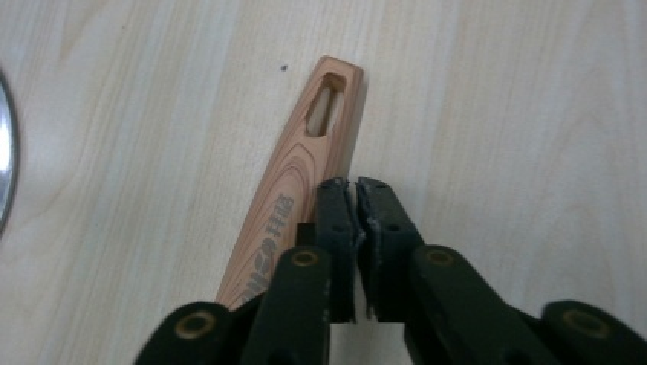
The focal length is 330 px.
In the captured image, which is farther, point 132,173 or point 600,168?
point 132,173

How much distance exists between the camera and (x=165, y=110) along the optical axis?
12.7 centimetres

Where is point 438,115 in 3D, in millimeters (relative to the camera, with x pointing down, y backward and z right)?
(-23, -114, 40)

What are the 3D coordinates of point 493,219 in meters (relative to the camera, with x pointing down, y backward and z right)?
(0.012, -0.109, 0.056)

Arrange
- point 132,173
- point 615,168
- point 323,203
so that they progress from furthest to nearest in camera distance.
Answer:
point 132,173 → point 615,168 → point 323,203

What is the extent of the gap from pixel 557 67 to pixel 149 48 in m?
0.15

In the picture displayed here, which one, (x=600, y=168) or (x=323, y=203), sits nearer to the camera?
(x=323, y=203)

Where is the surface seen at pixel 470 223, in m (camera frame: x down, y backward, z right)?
(0.014, -0.110, 0.049)

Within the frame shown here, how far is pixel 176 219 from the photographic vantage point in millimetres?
123

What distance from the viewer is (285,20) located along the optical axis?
125 millimetres

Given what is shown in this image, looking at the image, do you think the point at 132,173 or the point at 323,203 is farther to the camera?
the point at 132,173

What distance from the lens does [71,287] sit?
0.410 ft

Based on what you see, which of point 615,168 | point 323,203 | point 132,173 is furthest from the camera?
point 132,173

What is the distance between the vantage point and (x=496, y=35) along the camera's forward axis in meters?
0.11

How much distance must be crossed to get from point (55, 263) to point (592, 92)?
20.2 cm

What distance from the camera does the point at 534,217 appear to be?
0.353 ft

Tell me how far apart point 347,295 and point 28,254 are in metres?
0.13

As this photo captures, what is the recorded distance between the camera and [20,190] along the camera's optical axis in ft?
0.43

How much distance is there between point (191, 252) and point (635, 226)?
14.8 centimetres

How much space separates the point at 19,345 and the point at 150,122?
0.10m

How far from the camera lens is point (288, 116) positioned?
121 millimetres

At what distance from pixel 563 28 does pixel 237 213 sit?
130 millimetres

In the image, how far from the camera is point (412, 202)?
11.3cm
